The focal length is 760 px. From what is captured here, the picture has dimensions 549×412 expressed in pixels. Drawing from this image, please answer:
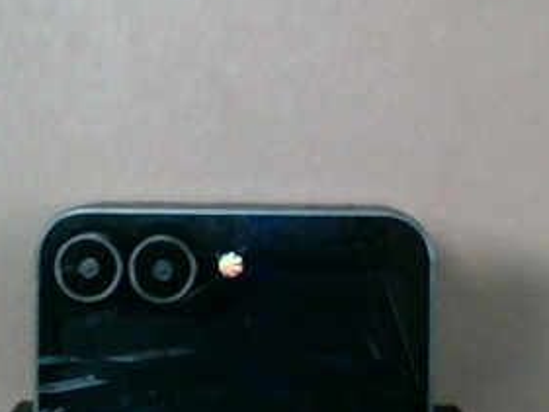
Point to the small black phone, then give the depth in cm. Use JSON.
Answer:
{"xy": [233, 393], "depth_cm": 13.8}

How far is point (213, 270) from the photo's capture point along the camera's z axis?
137 millimetres

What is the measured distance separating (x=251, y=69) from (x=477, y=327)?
2.76 inches

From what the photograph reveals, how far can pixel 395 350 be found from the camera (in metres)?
0.14

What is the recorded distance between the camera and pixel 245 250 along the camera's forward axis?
0.14m

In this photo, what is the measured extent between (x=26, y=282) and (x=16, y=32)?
0.05m

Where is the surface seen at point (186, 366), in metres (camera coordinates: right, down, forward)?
(-0.016, 0.028, 0.138)

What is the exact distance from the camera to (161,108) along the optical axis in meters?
0.15

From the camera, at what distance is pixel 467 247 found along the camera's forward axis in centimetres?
15.4

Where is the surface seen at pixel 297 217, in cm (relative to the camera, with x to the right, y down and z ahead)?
(0.4, 0.2, 13.7)

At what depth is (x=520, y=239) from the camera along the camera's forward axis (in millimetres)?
154

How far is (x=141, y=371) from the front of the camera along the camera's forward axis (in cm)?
13.8

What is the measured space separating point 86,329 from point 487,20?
9.8cm

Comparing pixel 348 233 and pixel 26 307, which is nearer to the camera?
pixel 348 233

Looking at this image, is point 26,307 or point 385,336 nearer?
point 385,336

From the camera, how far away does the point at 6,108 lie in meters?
0.15

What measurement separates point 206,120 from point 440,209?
2.01 inches
